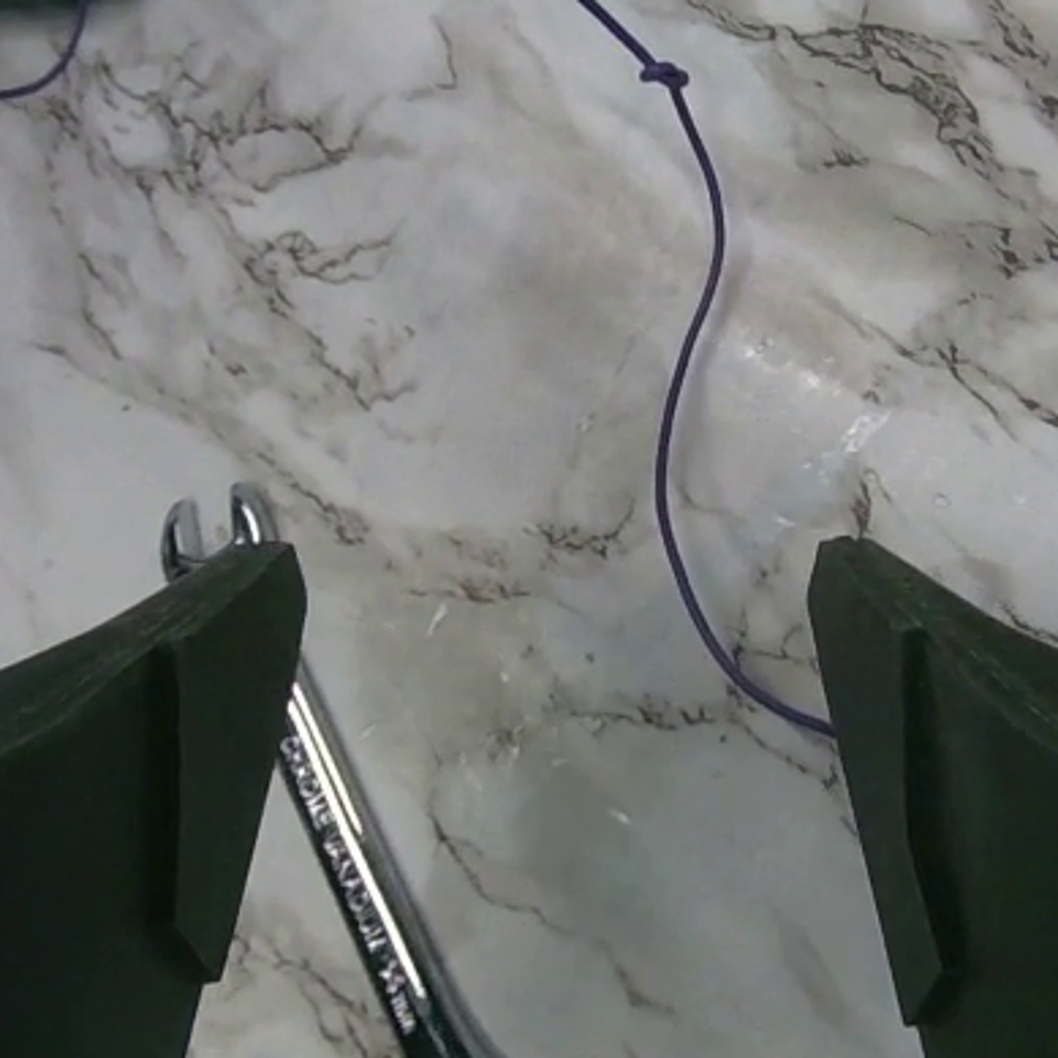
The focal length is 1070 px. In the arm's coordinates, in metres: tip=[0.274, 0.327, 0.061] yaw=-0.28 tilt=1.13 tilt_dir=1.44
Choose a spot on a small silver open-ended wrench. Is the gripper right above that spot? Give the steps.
Small silver open-ended wrench: pixel (382, 917)
Where the gripper would land: (639, 594)
Gap right in the picture ≈ -0.049 m
Gap up in the picture ≈ -0.057 m
Picture right, in the arm's axes = (cos(yaw), sin(yaw)) = (cos(-0.28), sin(-0.28)) = (0.961, -0.276)
Picture up, in the arm's axes = (-sin(yaw), cos(yaw)) = (0.276, 0.961)
Move = gap right * picture right + gap up * picture up = -0.049 * (0.961, -0.276) + (-0.057) * (0.276, 0.961) = (-0.063, -0.041) m
Target = tip + move = (0.274, 0.327) + (-0.063, -0.041) = (0.211, 0.286) m
Distance to move = sqrt((-0.063)^2 + (-0.041)^2) = 0.075 m
Lined up (within 0.02 m)? 0.075 >= 0.02, so no
